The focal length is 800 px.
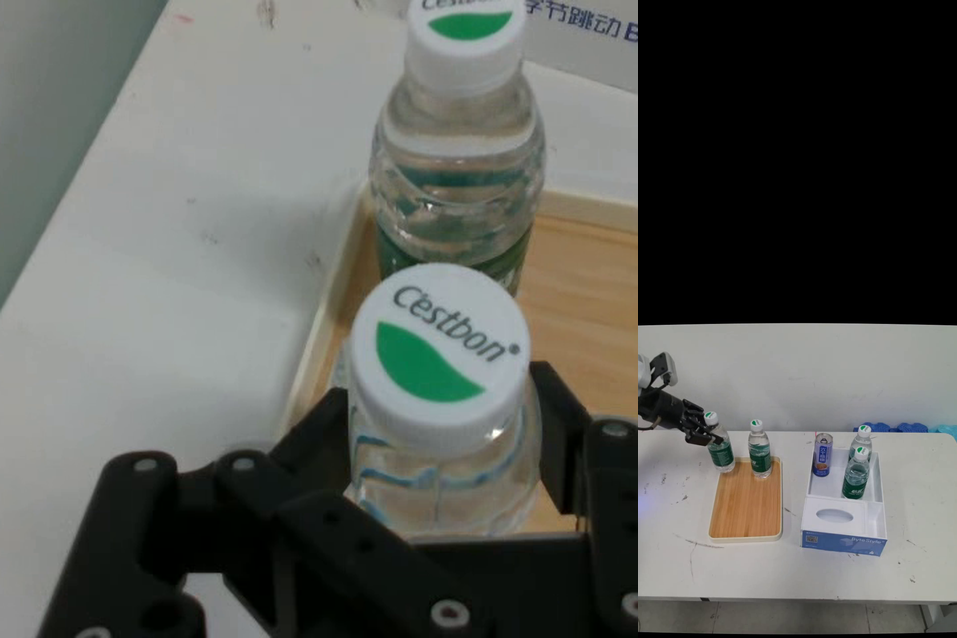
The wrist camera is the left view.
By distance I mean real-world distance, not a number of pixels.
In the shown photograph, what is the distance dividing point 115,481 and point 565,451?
8.6 centimetres

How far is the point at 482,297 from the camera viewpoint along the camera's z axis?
0.537ft

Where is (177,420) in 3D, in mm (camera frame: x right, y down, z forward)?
(-67, 48, 379)

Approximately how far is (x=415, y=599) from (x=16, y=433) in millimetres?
328

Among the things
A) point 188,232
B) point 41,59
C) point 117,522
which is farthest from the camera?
point 41,59

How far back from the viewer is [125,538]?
12.1 centimetres

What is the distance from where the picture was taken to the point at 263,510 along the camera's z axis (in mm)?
126

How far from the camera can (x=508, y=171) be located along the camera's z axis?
0.25m

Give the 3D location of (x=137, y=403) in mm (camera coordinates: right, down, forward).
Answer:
(-87, 41, 384)

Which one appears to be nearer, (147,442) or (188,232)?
(147,442)

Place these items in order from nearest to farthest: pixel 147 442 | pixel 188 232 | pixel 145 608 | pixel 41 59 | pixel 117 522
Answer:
pixel 145 608 < pixel 117 522 < pixel 147 442 < pixel 188 232 < pixel 41 59

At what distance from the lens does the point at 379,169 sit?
0.27m

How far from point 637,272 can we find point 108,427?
0.26m

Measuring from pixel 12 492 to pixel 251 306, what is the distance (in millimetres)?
141

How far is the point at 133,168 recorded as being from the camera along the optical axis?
1.437 feet

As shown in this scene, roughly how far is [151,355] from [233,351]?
0.04 m

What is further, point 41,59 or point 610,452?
point 41,59

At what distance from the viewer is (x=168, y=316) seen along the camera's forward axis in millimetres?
400

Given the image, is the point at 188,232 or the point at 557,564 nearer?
the point at 557,564

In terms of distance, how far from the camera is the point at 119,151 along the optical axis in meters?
0.44

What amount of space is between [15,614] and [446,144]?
10.69 inches

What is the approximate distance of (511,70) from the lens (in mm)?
220

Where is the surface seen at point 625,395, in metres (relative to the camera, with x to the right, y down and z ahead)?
(0.133, 0.033, 0.355)
